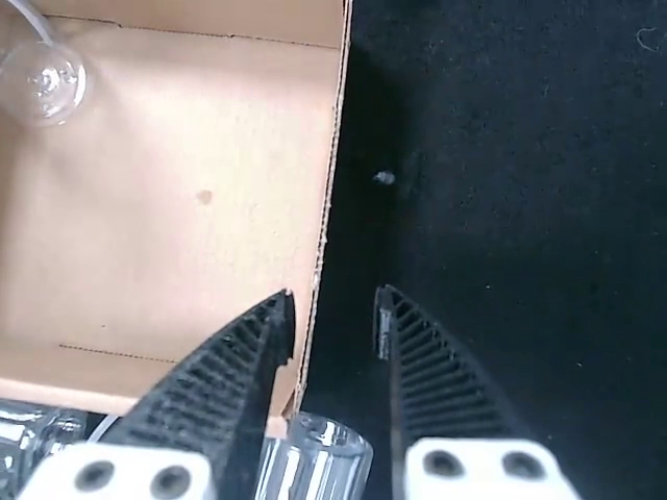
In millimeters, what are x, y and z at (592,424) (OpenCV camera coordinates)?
(100, 69, 180)

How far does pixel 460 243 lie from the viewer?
7.43 inches

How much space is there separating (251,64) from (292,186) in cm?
5.5

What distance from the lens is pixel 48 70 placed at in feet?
0.654

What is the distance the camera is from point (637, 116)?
0.192 metres

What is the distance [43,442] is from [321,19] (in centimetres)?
19.1

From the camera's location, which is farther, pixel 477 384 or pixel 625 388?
pixel 625 388

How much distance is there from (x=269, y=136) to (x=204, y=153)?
2.7 cm

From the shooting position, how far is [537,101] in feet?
0.635

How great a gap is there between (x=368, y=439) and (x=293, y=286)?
2.56 inches

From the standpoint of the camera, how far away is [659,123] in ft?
0.626

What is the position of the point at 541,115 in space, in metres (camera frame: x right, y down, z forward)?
(0.087, -0.052, 0.193)

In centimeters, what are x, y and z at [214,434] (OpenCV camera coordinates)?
(-2.0, 3.4, 8.5)

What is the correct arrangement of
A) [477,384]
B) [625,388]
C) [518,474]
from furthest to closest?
[625,388] > [477,384] > [518,474]

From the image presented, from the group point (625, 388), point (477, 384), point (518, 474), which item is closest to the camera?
point (518, 474)

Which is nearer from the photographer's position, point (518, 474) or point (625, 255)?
point (518, 474)

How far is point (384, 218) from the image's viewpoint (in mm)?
190

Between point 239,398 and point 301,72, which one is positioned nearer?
point 239,398

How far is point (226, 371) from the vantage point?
0.102 metres

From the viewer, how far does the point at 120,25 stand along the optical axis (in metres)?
0.199

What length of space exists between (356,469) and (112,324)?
0.357ft

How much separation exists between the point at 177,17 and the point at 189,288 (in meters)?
0.107

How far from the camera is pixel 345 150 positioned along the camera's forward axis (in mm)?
193
